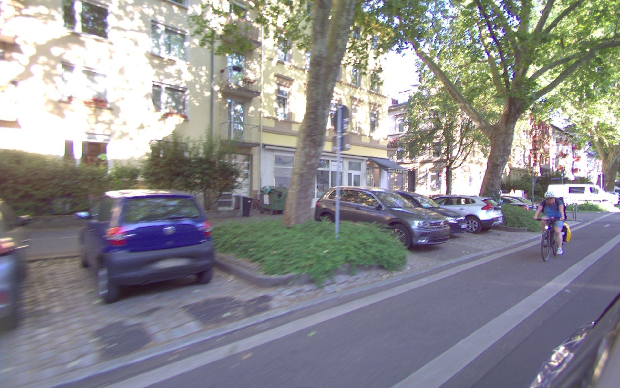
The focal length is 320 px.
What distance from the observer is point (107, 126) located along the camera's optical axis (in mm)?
14233

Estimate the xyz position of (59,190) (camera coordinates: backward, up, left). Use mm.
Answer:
(-10300, -17, 7909)

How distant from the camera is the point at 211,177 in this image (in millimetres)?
13380

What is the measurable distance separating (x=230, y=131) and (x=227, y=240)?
461 inches

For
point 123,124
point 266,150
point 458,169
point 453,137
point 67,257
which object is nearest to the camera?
point 67,257

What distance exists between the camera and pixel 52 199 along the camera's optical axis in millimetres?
10323

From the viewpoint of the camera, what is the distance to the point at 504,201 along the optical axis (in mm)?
15236

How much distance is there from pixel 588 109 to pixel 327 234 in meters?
34.2

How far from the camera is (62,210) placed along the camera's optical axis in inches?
416

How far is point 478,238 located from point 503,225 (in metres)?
3.72

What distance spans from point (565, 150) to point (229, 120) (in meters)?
79.8

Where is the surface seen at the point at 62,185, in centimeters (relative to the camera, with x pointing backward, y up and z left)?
(-1038, 14, 788)

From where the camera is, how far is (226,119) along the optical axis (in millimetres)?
17924

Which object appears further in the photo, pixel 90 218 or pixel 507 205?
pixel 507 205

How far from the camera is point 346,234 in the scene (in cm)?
641

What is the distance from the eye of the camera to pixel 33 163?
10009 mm

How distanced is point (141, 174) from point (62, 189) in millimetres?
2411

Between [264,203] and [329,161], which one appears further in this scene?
[329,161]

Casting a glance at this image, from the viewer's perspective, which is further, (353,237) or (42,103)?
(42,103)

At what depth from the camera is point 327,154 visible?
23.2 metres

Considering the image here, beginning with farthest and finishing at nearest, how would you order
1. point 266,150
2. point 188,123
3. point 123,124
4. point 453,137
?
1. point 453,137
2. point 266,150
3. point 188,123
4. point 123,124

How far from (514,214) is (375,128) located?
48.9ft

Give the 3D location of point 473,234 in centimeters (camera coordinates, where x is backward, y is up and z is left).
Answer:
(-1190, -158, -622)
